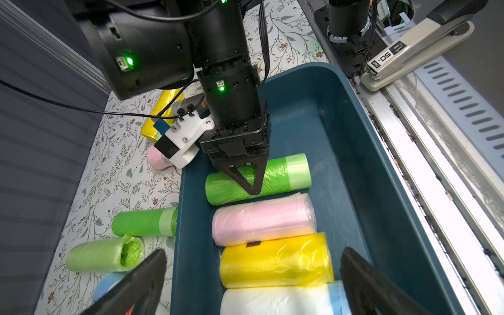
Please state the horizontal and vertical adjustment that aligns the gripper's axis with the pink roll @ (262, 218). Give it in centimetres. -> 1.2 cm right, 6.7 cm down
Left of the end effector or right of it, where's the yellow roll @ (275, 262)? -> right
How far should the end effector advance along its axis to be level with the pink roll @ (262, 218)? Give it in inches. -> 3.7 in
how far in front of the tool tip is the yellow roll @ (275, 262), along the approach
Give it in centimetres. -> 5.9 cm
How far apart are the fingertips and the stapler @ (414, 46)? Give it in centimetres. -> 31.3 cm
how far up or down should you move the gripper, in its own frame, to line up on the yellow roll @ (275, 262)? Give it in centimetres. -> 9.2 cm down
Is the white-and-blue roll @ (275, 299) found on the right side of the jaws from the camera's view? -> yep
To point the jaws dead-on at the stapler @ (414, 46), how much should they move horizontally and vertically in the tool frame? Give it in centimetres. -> 21.3 cm right, 10.5 cm up
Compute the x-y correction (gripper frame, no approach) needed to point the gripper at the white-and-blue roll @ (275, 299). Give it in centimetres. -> 2.4 cm right, 11.4 cm down
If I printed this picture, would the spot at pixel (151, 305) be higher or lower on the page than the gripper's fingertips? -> lower
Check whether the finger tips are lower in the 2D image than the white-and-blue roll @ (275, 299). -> nope
